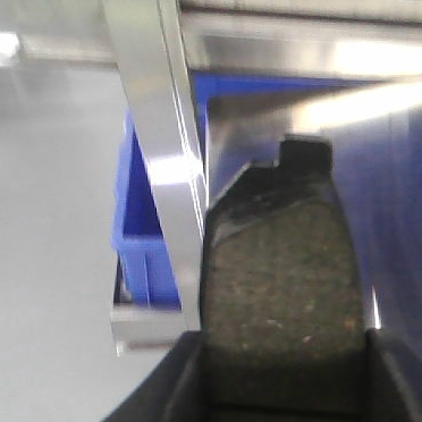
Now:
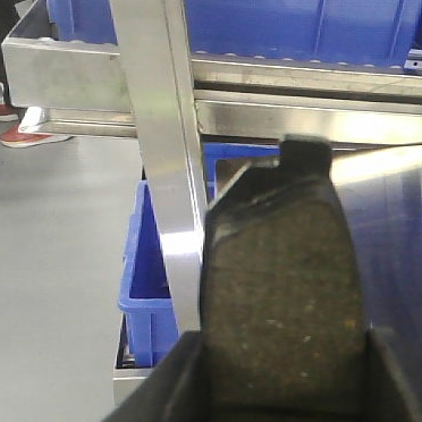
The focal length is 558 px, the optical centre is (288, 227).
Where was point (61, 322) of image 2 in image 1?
[55, 247]
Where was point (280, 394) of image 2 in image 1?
moved
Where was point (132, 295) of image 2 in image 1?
[125, 233]
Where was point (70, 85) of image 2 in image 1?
[39, 10]
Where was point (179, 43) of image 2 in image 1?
out of view
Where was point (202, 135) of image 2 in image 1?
[190, 67]
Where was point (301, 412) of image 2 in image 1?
moved
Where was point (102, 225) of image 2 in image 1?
[92, 145]
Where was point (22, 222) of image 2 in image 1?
[9, 142]
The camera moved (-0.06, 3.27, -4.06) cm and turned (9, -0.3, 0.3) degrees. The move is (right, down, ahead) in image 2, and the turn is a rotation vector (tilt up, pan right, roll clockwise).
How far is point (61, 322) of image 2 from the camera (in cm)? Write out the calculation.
Match in image 1: (55, 247)
Lens distortion: small
Corrected for the turn = (55, 247) rotated by (-9, 0.3, -0.3) degrees = (55, 337)
Parallax in y = 337 - 322 = 15 px
Pixels from centre = 337 - 227 = 110 px
Depth = (focal length * move down - pixels from centre * move ahead) / parallax = (558 * 3.27 - 110 * (-4.06)) / 15 = (1824.66 - (-446.6)) / 15 = 2271.26 / 15 = 151.4 cm
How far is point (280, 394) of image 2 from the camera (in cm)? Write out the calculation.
Match in image 1: it moved, so can't triangulate
Depth ~ 10.9 cm
